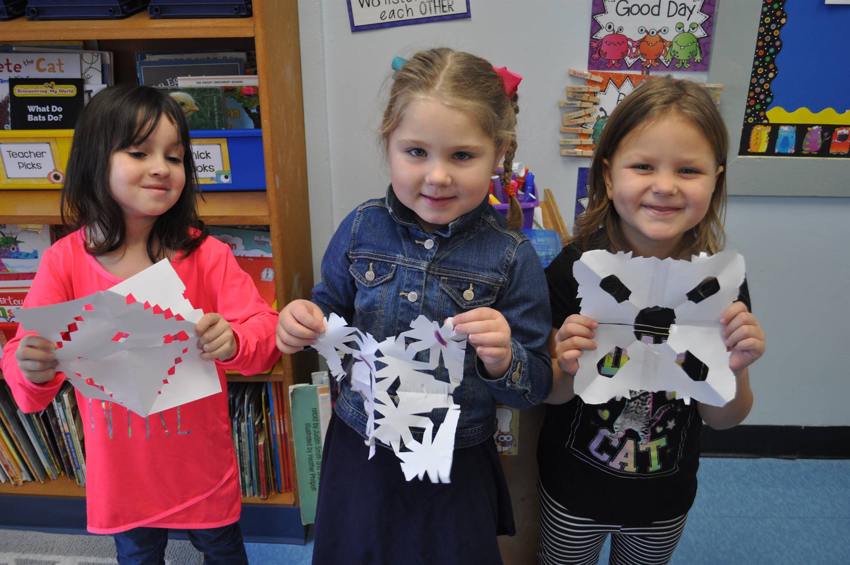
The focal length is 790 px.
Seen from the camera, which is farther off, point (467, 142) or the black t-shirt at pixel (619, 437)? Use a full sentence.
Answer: Checking point (467, 142) against the black t-shirt at pixel (619, 437), the farther from the camera turns out to be the black t-shirt at pixel (619, 437).
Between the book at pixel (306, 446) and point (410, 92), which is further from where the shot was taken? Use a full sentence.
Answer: Comparing how far point (410, 92) and the book at pixel (306, 446) are from the camera, the farther is the book at pixel (306, 446).
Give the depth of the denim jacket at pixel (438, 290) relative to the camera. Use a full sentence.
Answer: The distance from the camera to the denim jacket at pixel (438, 290) is 95.5cm.
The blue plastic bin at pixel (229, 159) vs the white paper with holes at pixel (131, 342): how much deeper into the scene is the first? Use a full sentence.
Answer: Taking the white paper with holes at pixel (131, 342) as the reference, the blue plastic bin at pixel (229, 159) is farther away by 36.3cm.
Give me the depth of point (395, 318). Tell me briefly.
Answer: From the lens, point (395, 318) is about 96.3cm away.
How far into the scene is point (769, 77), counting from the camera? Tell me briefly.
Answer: The z-distance from the camera to point (769, 77) is 142.0cm.
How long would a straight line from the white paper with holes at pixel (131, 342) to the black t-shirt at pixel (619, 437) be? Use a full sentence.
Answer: The white paper with holes at pixel (131, 342) and the black t-shirt at pixel (619, 437) are 62.8cm apart.
